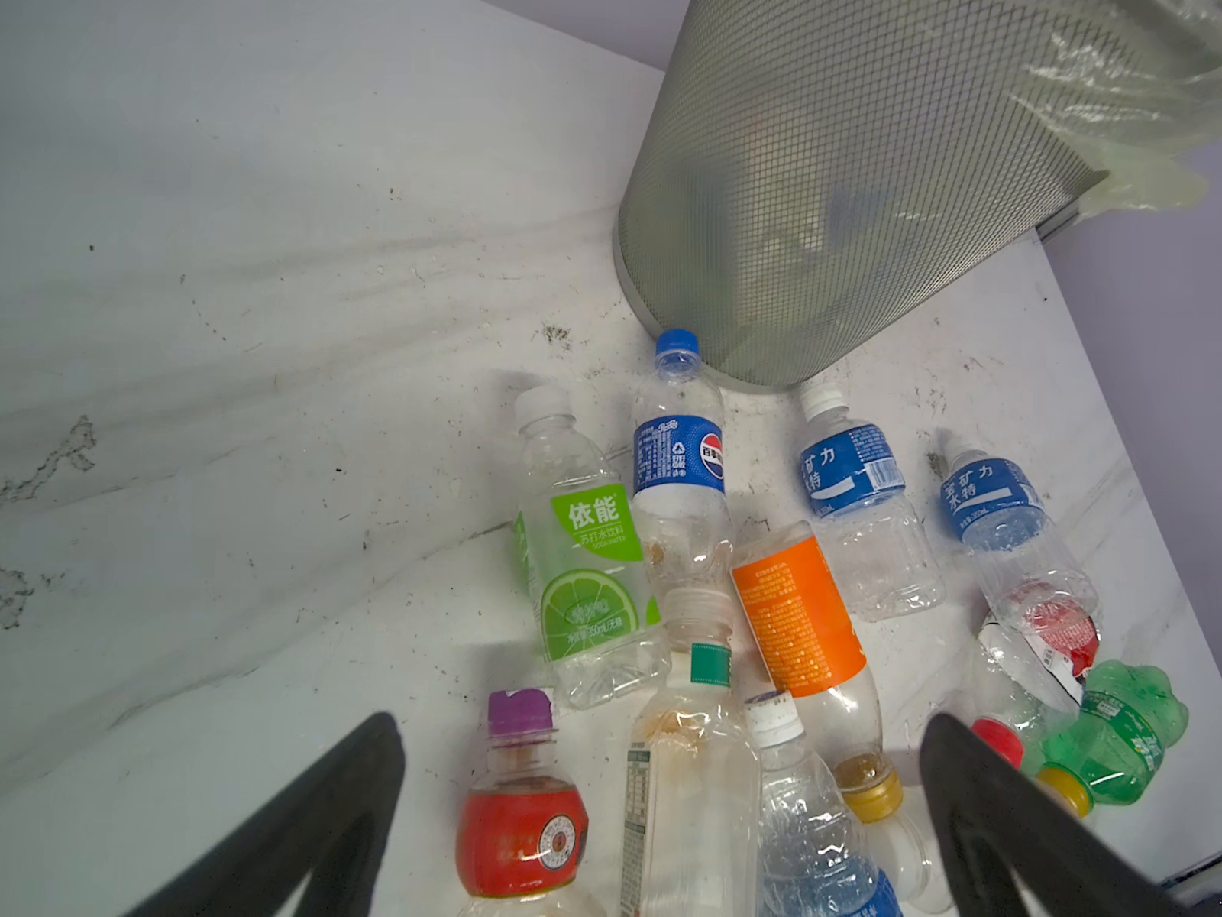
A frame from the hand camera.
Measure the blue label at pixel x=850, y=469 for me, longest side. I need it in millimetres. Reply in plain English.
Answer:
The length of the blue label at pixel x=850, y=469 is about 63 millimetres.
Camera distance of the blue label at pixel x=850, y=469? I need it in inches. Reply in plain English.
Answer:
The camera sees the blue label at pixel x=850, y=469 at a depth of 13.9 inches.
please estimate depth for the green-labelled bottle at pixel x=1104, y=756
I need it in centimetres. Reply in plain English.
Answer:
The green-labelled bottle at pixel x=1104, y=756 appears at a camera distance of 36.6 centimetres.
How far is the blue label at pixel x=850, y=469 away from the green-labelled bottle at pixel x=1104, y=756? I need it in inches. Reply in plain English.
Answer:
From the blue label at pixel x=850, y=469 to the green-labelled bottle at pixel x=1104, y=756 it is 10.5 inches.
